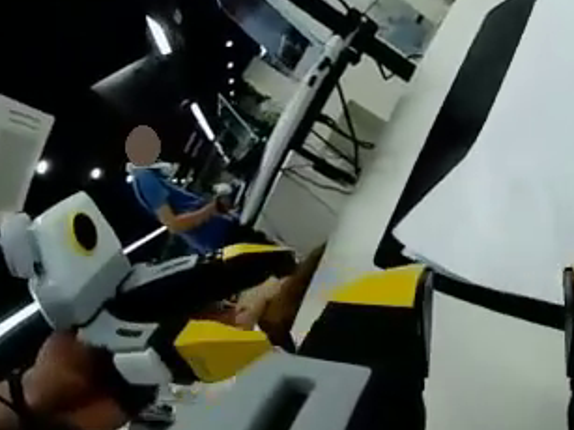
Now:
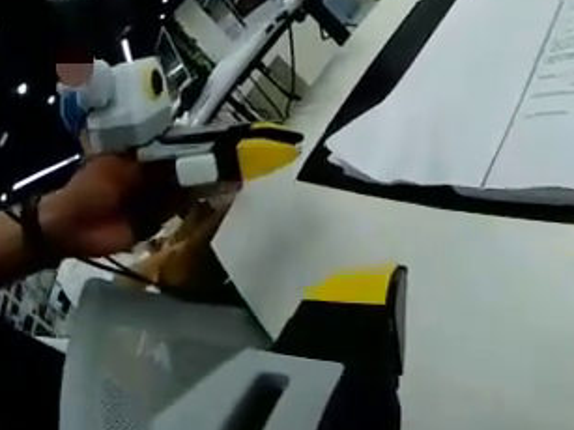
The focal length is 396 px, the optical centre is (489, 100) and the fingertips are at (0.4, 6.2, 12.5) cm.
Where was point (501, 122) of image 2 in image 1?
out of view
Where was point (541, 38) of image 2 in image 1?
out of view
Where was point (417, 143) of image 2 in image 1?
[535, 223]
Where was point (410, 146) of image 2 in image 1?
[523, 230]
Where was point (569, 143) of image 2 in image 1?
out of view
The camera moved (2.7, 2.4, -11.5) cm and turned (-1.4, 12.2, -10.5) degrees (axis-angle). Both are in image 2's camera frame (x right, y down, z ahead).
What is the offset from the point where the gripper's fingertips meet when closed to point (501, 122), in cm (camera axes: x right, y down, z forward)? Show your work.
In image 1: out of view, so can't triangulate
Depth ~ 26.3 cm
Right of the camera = (x - centre x) * depth / focal length = (501 - 489) * 26.3 / 396 = 0.8 cm
Down from the camera = (y - centre y) * depth / focal length = (122 - 100) * 26.3 / 396 = 1.5 cm
From the fingertips = (right, down, depth) - fingertips = (0.8, 1.5, 26.3) - (0.4, 6.2, 12.5) = (0.4, -4.7, 13.8) cm
Would closing now pinch that exact spot? no
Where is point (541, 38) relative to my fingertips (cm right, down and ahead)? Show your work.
In image 1: out of view, so can't triangulate
Depth ~ 30.8 cm
Right of the camera = (x - centre x) * depth / focal length = (541 - 489) * 30.8 / 396 = 4.0 cm
Down from the camera = (y - centre y) * depth / focal length = (38 - 100) * 30.8 / 396 = -4.8 cm
From the fingertips = (right, down, depth) - fingertips = (4.0, -4.8, 30.8) - (0.4, 6.2, 12.5) = (3.6, -11.0, 18.3) cm
Would closing now pinch that exact spot? no
